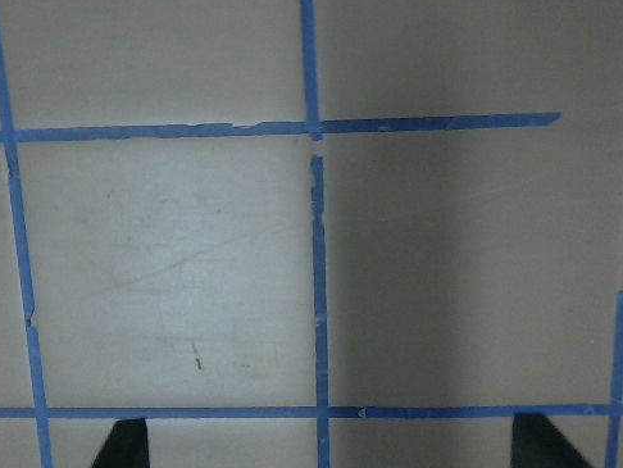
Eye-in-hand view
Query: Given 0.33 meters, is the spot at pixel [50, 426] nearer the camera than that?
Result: no
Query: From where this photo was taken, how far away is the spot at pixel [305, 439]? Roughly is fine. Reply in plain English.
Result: Depth: 0.52 meters.
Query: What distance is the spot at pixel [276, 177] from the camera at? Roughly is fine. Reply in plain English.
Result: Around 0.46 meters.
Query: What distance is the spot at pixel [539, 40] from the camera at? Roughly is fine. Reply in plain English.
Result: About 0.44 meters from the camera.
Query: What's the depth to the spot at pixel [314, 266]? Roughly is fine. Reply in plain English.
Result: The spot at pixel [314, 266] sits about 0.48 meters away.
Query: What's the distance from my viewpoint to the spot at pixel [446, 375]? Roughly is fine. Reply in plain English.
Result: That's 0.51 meters.
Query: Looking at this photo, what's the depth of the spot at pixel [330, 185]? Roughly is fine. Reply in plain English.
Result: Its depth is about 0.46 meters.
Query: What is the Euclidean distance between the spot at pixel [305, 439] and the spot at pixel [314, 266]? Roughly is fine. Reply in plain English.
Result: I'd say 0.16 meters.
